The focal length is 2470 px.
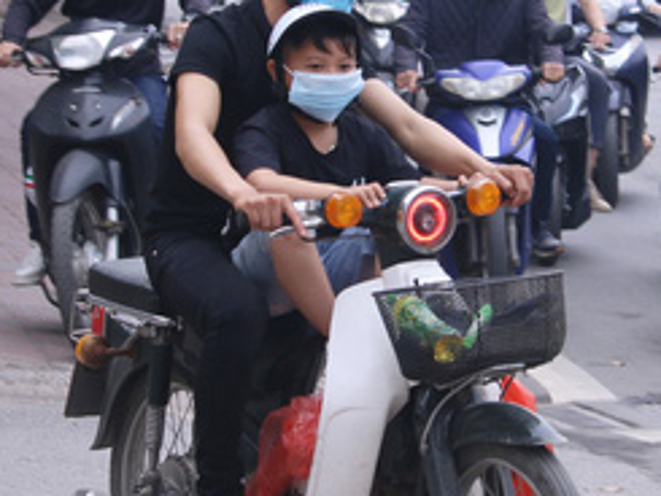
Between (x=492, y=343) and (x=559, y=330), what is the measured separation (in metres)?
0.15

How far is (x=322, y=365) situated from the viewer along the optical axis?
5398mm

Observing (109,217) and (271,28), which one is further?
(109,217)

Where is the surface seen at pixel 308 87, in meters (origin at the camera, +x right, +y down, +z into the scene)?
(-0.05, -0.35, 5.31)

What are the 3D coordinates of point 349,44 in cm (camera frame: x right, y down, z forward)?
(4, -44, 537)

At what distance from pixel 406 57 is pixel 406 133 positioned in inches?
227

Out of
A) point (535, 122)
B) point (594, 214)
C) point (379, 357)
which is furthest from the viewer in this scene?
point (594, 214)

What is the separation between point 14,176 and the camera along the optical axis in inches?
573

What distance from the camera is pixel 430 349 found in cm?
491

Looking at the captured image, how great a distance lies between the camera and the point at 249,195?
4942 millimetres

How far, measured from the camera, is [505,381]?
202 inches

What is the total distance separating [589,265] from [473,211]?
319 inches

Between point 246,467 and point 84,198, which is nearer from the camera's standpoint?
point 246,467

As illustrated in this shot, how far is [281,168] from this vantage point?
5429 mm

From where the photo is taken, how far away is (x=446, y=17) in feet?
37.7

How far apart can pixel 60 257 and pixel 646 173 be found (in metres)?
8.38

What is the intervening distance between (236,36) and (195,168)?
403mm

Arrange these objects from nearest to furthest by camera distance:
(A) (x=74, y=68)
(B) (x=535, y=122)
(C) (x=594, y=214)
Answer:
1. (A) (x=74, y=68)
2. (B) (x=535, y=122)
3. (C) (x=594, y=214)

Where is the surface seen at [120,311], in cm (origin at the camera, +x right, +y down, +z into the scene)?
(-49, 15, 579)

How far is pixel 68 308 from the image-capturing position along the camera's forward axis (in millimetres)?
9347

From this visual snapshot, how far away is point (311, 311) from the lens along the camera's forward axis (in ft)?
17.2

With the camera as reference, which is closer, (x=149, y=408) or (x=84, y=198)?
(x=149, y=408)

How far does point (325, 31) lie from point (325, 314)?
622 mm
